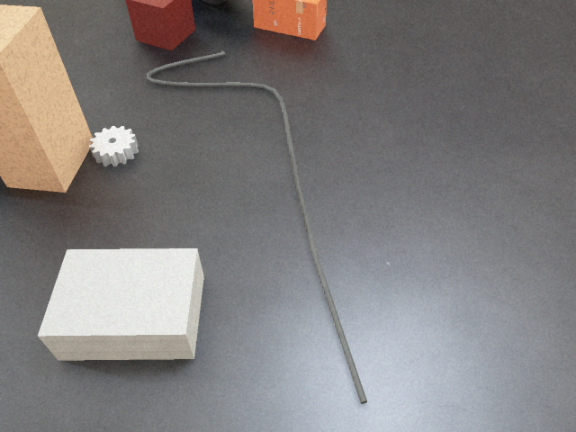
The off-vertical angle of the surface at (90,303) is 90 degrees.
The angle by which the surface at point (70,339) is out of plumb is 2 degrees.
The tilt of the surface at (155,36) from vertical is 0 degrees.
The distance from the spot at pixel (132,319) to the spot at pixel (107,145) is 149 millimetres.
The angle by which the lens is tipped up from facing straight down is 40 degrees.
